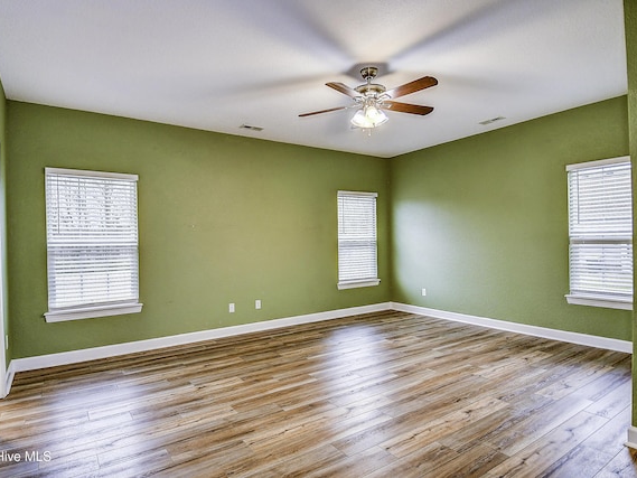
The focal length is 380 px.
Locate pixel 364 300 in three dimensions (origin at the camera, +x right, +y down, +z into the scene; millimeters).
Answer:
(794, 1074, 6718)

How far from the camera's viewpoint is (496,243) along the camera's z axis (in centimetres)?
548

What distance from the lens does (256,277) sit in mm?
5510

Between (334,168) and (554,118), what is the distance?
310 cm

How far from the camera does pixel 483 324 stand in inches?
222

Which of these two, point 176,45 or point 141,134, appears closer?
point 176,45

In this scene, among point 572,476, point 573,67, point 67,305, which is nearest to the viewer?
point 572,476

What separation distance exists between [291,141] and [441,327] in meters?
3.51

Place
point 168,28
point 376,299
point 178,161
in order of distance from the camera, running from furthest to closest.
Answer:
1. point 376,299
2. point 178,161
3. point 168,28

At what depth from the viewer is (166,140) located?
477cm

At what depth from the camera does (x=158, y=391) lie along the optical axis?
10.9 ft

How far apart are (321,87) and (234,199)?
217cm

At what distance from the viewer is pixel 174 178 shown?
4.82 metres

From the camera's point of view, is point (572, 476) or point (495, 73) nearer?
point (572, 476)

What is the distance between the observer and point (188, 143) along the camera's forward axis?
494 centimetres

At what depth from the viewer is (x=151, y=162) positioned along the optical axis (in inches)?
184

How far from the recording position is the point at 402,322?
5.89 m

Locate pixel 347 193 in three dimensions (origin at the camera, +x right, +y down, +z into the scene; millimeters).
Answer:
(485, -773, 6499)

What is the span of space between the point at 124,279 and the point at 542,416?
4284mm

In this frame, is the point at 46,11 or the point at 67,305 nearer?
the point at 46,11

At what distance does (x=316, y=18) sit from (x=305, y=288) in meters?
4.09

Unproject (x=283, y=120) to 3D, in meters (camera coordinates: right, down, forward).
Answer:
(-0.43, -1.47, 4.74)

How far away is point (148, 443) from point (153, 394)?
0.85 m
